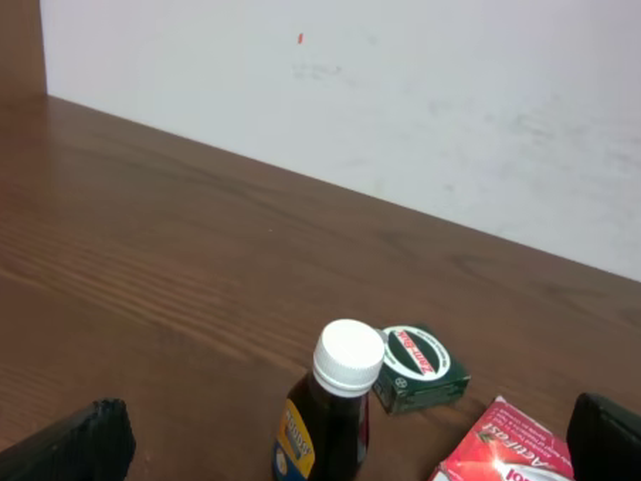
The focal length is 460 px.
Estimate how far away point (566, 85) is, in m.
0.505
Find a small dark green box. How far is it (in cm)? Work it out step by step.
Pixel: (423, 380)
Opposite edges: (410, 327), (426, 406)
Size in pixels = √((426 - 410)² + (406 - 327)²) = 81 px
True size ≈ 6.0 cm
Distance = focal length · true size / size in pixels = 460 · 6.0 / 81 = 34.1 cm
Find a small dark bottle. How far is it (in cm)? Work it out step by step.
Pixel: (322, 433)
Opposite edges: (287, 403), (368, 428)
Size in pixels = √((368 - 287)² + (428 - 403)²) = 85 px
True size ≈ 4.0 cm
Distance = focal length · true size / size in pixels = 460 · 4.0 / 85 = 21.6 cm
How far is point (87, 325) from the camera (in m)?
0.321
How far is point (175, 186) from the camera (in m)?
0.517
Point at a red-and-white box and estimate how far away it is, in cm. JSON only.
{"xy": [504, 473], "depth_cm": 25.5}
